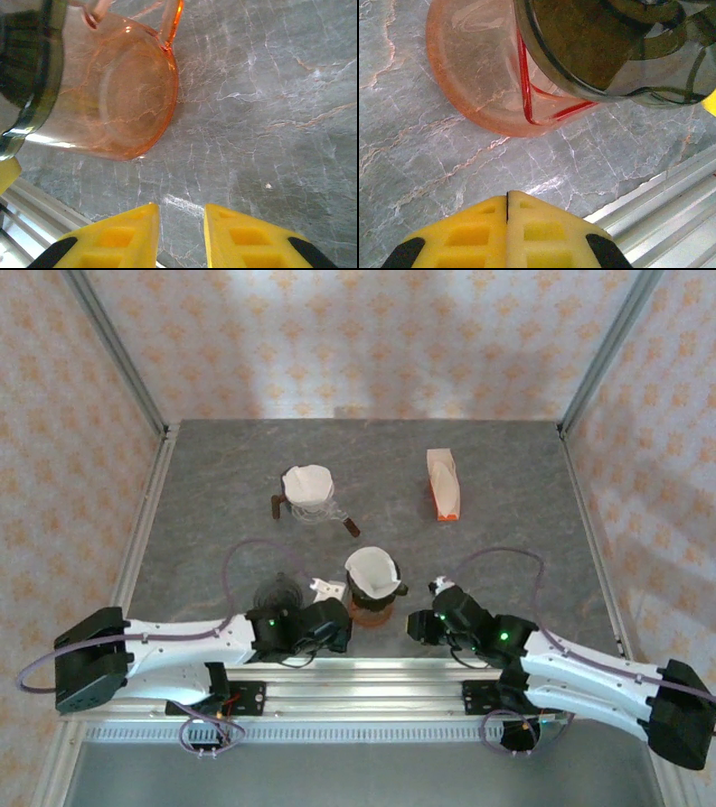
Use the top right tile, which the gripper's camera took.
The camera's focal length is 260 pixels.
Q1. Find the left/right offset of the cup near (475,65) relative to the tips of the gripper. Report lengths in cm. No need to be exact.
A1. 2 centimetres to the left

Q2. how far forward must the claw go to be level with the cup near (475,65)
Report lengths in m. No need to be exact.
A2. about 0.08 metres

